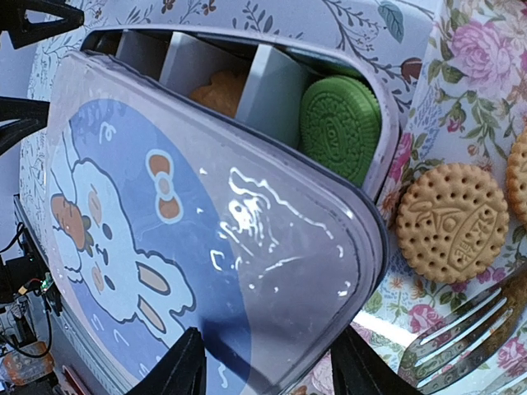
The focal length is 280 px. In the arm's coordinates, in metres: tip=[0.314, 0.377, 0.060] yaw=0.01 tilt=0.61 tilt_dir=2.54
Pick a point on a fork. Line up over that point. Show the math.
Fork: pixel (431, 350)
Spot straight below the gripper: (268, 339)
Gap right in the image ≈ 0.061 m
Gap up in the image ≈ -0.013 m
Image right, in the arm's axes = (cos(yaw), sin(yaw)) = (cos(0.01), sin(0.01)) = (1.000, 0.010)
Image up, in the arm's axes = (-sin(yaw), cos(yaw)) = (-0.010, 1.000)
Move = gap right × image right + gap up × image up = 0.061 × (1.000, 0.010) + (-0.013) × (-0.010, 1.000) = (0.061, -0.012) m
New position = tip + move = (0.314, 0.377) + (0.061, -0.012) = (0.375, 0.365) m
Distance to move = √(0.061² + (-0.012)²) = 0.062 m
Lined up to begin with (within 0.02 m)? 0.062 ≥ 0.02, so no
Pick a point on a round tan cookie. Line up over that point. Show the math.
Round tan cookie: pixel (453, 218)
Spot straight below the gripper: (268, 339)
Gap right in the image ≈ 0.061 m
Gap up in the image ≈ 0.042 m
Image right, in the arm's axes = (cos(yaw), sin(yaw)) = (cos(0.01), sin(0.01)) = (1.000, 0.010)
Image up, in the arm's axes = (-sin(yaw), cos(yaw)) = (-0.010, 1.000)
Move = gap right × image right + gap up × image up = 0.061 × (1.000, 0.010) + 0.042 × (-0.010, 1.000) = (0.061, 0.043) m
New position = tip + move = (0.314, 0.377) + (0.061, 0.043) = (0.375, 0.420) m
Distance to move = √(0.061² + 0.043²) = 0.075 m
Lined up to begin with (within 0.02 m)? 0.075 ≥ 0.02, so no
